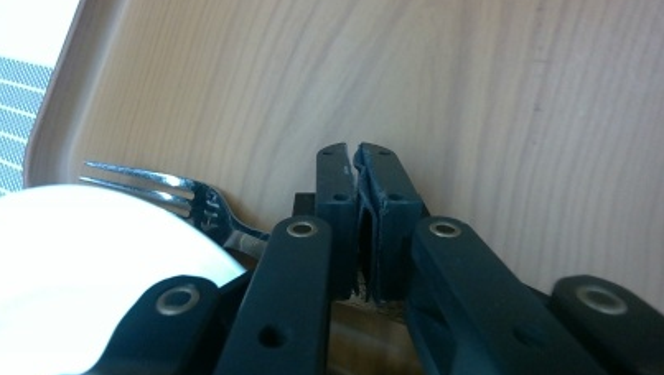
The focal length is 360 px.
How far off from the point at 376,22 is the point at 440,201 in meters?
0.063

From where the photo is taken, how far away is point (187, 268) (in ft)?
0.289

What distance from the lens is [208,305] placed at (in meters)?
0.060

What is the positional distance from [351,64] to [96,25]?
119 mm

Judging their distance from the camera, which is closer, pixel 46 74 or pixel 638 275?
pixel 638 275

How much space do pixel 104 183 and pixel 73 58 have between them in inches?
2.26

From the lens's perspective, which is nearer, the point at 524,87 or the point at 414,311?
the point at 414,311

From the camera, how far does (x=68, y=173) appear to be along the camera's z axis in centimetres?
15.1

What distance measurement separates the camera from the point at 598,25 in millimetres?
99

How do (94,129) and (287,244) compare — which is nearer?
(287,244)

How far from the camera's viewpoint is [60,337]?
0.126 meters

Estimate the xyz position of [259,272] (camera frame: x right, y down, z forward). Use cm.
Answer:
(-1.3, 1.5, 6.3)

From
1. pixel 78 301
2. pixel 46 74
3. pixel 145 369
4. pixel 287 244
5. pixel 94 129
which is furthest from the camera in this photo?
pixel 46 74

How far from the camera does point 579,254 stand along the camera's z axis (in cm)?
9.1

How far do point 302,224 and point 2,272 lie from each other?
12.0cm

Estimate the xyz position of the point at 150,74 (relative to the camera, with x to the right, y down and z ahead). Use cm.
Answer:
(-7.5, -4.6, 14.6)

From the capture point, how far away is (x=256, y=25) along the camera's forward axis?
134mm

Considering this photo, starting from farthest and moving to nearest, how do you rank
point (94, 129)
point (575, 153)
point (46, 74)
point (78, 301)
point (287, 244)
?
point (46, 74) → point (94, 129) → point (78, 301) → point (575, 153) → point (287, 244)

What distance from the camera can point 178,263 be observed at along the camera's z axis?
3.50 inches

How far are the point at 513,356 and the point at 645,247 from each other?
0.067 m

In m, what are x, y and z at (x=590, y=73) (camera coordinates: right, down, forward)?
(0.071, -0.031, 0.097)

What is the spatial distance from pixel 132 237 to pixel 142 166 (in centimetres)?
5.5

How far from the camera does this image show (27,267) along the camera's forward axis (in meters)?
0.122
